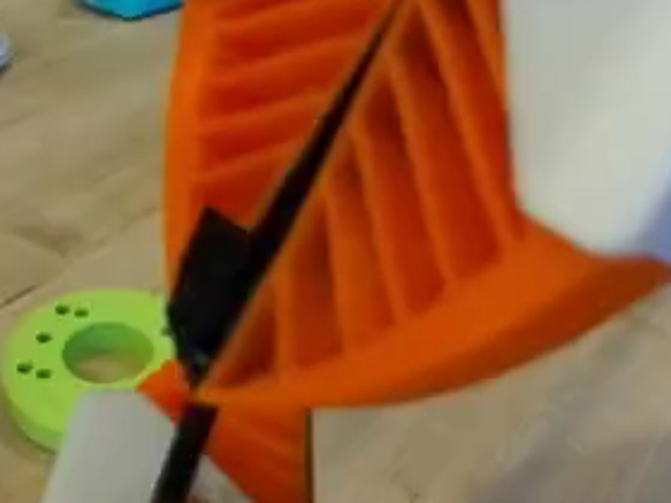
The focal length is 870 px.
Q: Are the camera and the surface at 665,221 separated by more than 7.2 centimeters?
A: Yep
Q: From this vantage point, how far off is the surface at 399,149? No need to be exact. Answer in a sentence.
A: Measured from the camera, the surface at 399,149 is 13 centimeters away.
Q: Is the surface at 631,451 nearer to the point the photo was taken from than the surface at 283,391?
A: Nope
